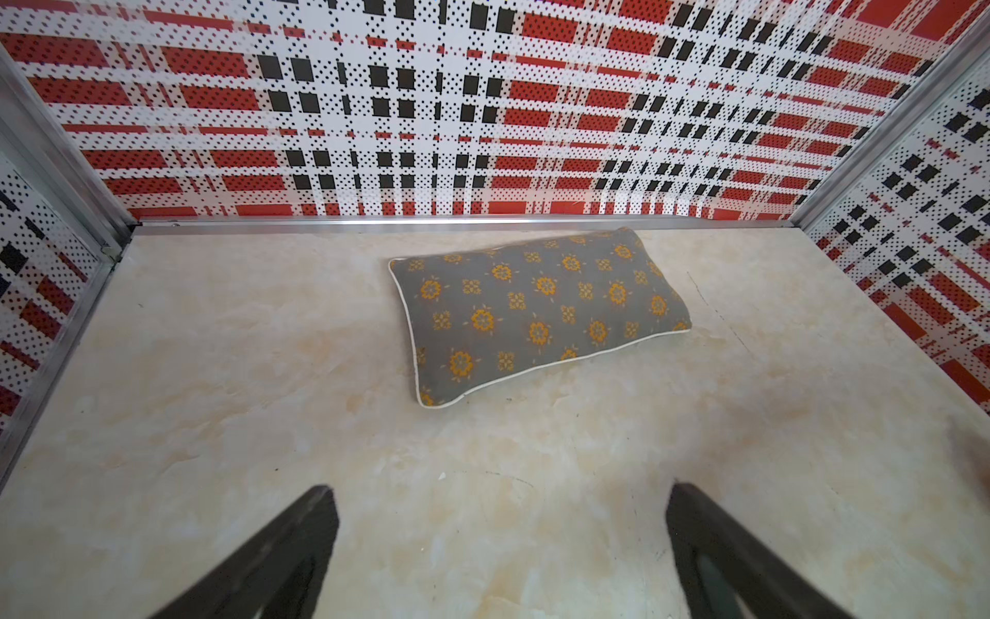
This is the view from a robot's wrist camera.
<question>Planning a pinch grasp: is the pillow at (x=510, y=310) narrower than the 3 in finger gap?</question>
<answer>no</answer>
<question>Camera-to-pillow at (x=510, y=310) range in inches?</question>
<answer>14.8</answer>
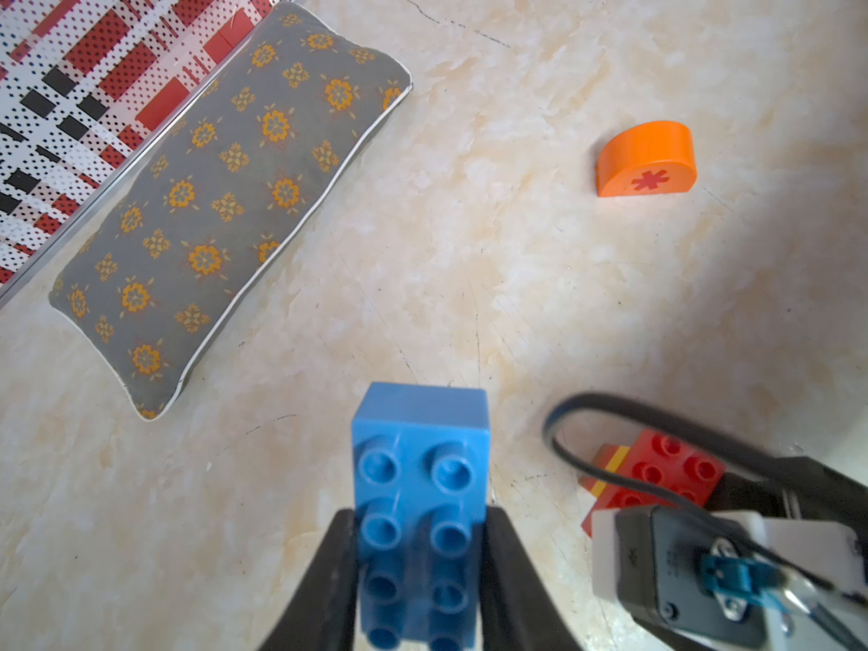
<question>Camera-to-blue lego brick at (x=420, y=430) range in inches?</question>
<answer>3.1</answer>
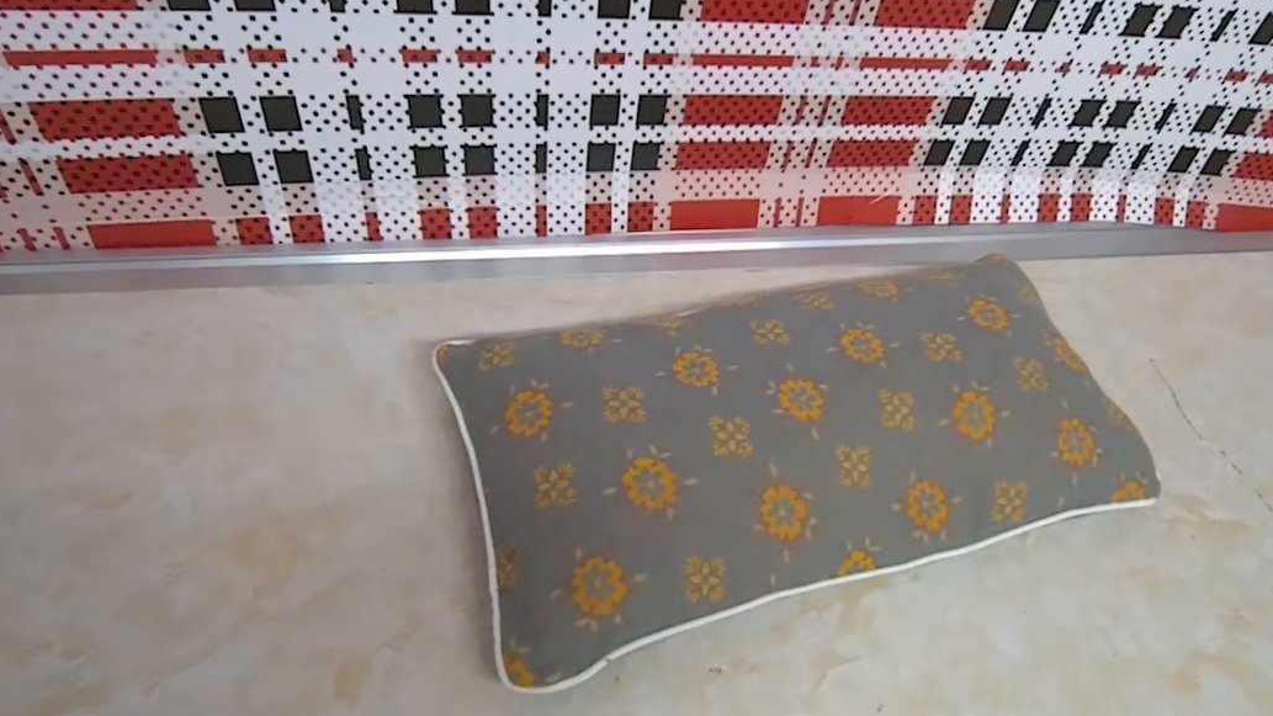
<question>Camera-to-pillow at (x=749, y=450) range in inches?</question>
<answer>15.2</answer>
